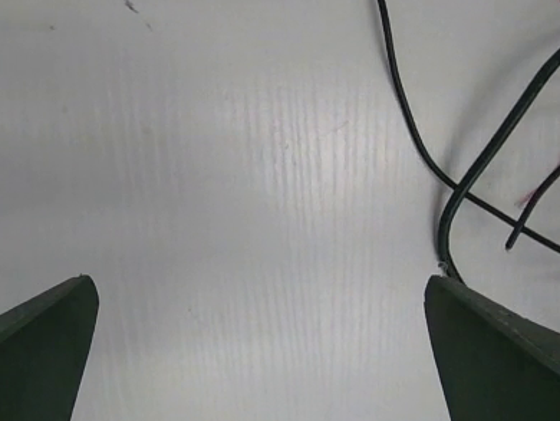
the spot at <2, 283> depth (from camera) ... 24.1 cm
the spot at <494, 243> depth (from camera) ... 28.5 cm
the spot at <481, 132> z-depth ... 27.5 cm
